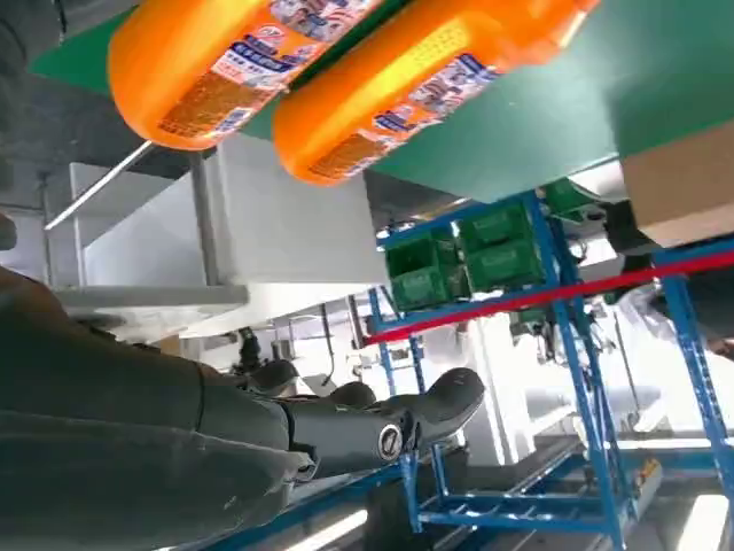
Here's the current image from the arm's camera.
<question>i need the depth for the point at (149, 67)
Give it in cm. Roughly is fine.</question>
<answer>The camera is 28 cm from the point at (149, 67).</answer>
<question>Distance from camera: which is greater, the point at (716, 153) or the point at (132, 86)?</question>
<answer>Probably the point at (716, 153).</answer>
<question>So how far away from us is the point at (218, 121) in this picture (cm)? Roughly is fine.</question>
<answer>Estimated at 31 cm.</answer>
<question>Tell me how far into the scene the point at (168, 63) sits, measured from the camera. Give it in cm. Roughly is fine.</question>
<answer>Its depth is about 27 cm.</answer>
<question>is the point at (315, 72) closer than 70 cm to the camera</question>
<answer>yep</answer>
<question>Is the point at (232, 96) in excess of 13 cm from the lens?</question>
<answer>yep</answer>
